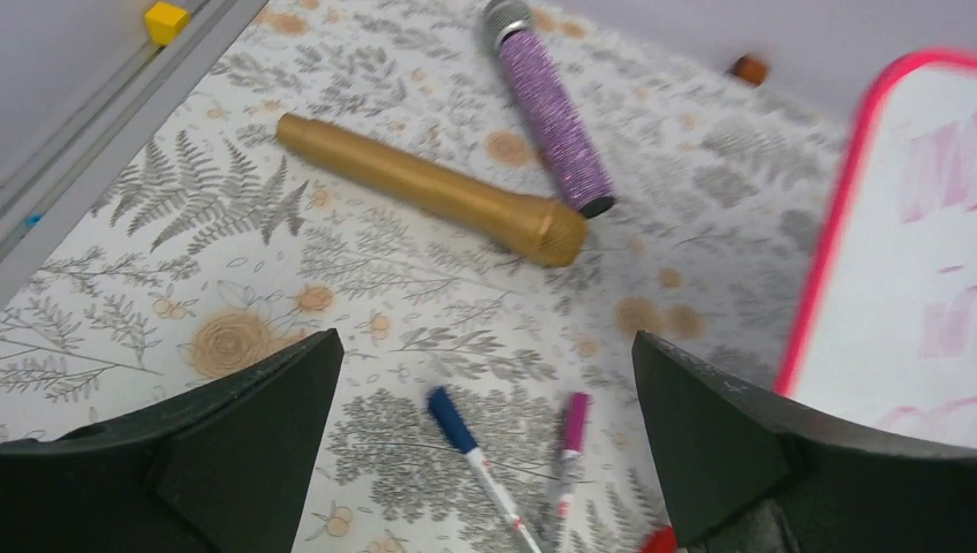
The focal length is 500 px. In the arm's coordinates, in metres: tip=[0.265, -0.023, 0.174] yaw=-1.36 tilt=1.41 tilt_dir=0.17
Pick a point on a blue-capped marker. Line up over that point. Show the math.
Blue-capped marker: pixel (470, 447)
Going straight down, the gripper lands at: (417, 454)
Offset right in the picture ≈ 0.030 m
Offset up in the picture ≈ 0.004 m
Picture right, in the arm's axes = (cos(yaw), sin(yaw)) = (cos(-1.36), sin(-1.36)) = (0.209, -0.978)
Picture up, in the arm's axes = (-sin(yaw), cos(yaw)) = (0.978, 0.209)
Move = offset right · picture right + offset up · picture up = 0.030 · (0.209, -0.978) + 0.004 · (0.978, 0.209) = (0.010, -0.029) m
New position = tip + move = (0.265, -0.023) + (0.010, -0.029) = (0.275, -0.052) m
Distance to move = √(0.010² + (-0.029)²) = 0.031 m
Lined up already (within 0.02 m)? 0.031 ≥ 0.02, so no
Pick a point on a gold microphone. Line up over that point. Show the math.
Gold microphone: pixel (432, 190)
Going straight down, the gripper lands at: (417, 454)
Offset right in the picture ≈ -0.007 m, after correcting for the viewing angle (in raw pixels, the point is right of the landing spot)
Offset up in the picture ≈ 0.174 m
Picture right, in the arm's axes = (cos(yaw), sin(yaw)) = (cos(-1.36), sin(-1.36)) = (0.209, -0.978)
Picture up, in the arm's axes = (-sin(yaw), cos(yaw)) = (0.978, 0.209)
Move = offset right · picture right + offset up · picture up = -0.007 · (0.209, -0.978) + 0.174 · (0.978, 0.209) = (0.169, 0.043) m
New position = tip + move = (0.265, -0.023) + (0.169, 0.043) = (0.434, 0.020) m
Distance to move = √(0.169² + 0.043²) = 0.174 m
Lined up already (within 0.02 m)? 0.174 ≥ 0.02, so no
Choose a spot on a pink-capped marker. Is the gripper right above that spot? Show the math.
Pink-capped marker: pixel (572, 444)
Going straight down, the gripper lands at: (417, 454)
Offset right in the picture ≈ 0.097 m
Offset up in the picture ≈ 0.010 m
Picture right, in the arm's axes = (cos(yaw), sin(yaw)) = (cos(-1.36), sin(-1.36)) = (0.209, -0.978)
Picture up, in the arm's axes = (-sin(yaw), cos(yaw)) = (0.978, 0.209)
Move = offset right · picture right + offset up · picture up = 0.097 · (0.209, -0.978) + 0.010 · (0.978, 0.209) = (0.030, -0.093) m
New position = tip + move = (0.265, -0.023) + (0.030, -0.093) = (0.295, -0.116) m
Distance to move = √(0.030² + (-0.093)²) = 0.098 m
Lined up (within 0.02 m)? 0.098 ≥ 0.02, so no
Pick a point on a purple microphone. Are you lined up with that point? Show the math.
Purple microphone: pixel (551, 104)
Going straight down, the gripper lands at: (417, 454)
Offset right in the picture ≈ 0.086 m
Offset up in the picture ≈ 0.281 m
Picture right, in the arm's axes = (cos(yaw), sin(yaw)) = (cos(-1.36), sin(-1.36)) = (0.209, -0.978)
Picture up, in the arm's axes = (-sin(yaw), cos(yaw)) = (0.978, 0.209)
Move = offset right · picture right + offset up · picture up = 0.086 · (0.209, -0.978) + 0.281 · (0.978, 0.209) = (0.293, -0.025) m
New position = tip + move = (0.265, -0.023) + (0.293, -0.025) = (0.558, -0.048) m
Distance to move = √(0.293² + (-0.025)²) = 0.294 m
Lined up (within 0.02 m)? 0.294 ≥ 0.02, so no
